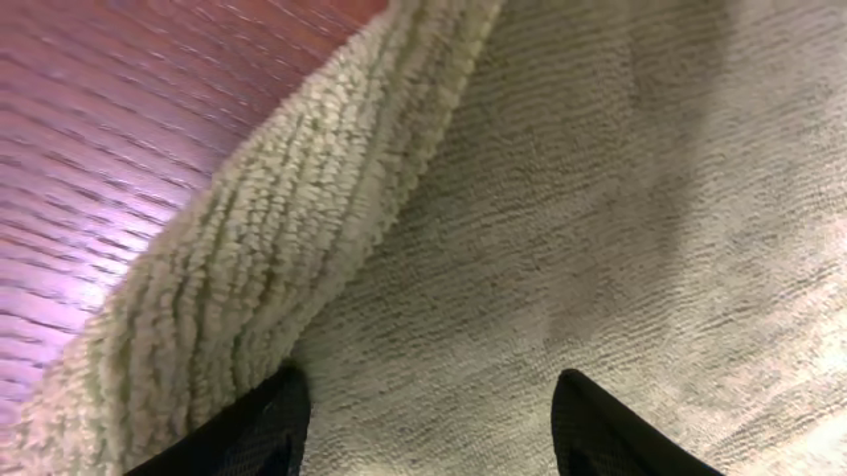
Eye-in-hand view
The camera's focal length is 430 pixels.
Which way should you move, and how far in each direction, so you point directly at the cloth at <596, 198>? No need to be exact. right by 4 centimeters; up by 4 centimeters
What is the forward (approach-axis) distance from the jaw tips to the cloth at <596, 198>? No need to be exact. about 3 centimeters
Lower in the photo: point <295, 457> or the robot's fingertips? point <295, 457>
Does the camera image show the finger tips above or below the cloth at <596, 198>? below
